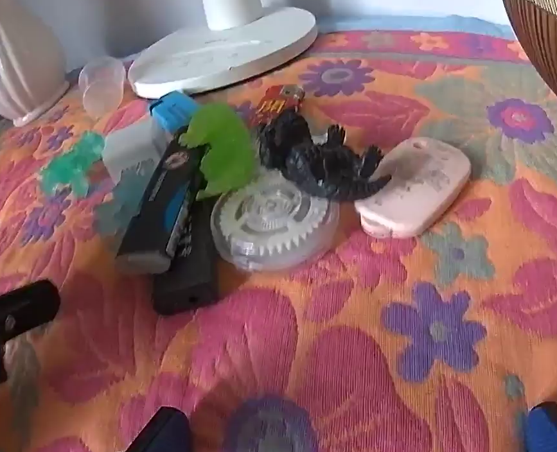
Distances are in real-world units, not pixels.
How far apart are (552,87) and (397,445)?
182 mm

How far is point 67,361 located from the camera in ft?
0.441

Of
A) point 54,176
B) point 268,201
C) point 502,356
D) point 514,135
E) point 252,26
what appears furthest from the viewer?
point 252,26

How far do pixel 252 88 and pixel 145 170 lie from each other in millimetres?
103

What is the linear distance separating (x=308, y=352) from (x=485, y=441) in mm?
60

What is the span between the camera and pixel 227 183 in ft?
0.512

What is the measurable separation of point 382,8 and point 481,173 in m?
0.281

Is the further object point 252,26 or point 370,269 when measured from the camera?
point 252,26

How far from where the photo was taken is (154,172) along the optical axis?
0.162m

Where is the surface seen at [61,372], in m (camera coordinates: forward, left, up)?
(0.131, 0.088, -0.052)

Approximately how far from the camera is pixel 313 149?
0.454 feet

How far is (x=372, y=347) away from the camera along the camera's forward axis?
0.372ft

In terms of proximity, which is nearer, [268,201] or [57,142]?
[268,201]

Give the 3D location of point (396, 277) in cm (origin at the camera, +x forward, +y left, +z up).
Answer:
(12.9, -4.0, -1.7)

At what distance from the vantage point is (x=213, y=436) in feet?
0.343

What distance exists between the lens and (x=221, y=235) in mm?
145

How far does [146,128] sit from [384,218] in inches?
4.93

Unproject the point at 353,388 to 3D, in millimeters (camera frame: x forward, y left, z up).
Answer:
(106, -21, -47)

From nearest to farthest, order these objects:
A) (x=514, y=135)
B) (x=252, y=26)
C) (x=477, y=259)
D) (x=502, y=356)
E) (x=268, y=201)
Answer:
(x=502, y=356) < (x=477, y=259) < (x=268, y=201) < (x=514, y=135) < (x=252, y=26)

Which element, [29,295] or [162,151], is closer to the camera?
[29,295]

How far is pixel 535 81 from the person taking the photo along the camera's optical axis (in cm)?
20.9

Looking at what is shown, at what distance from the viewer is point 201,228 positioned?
0.489 feet
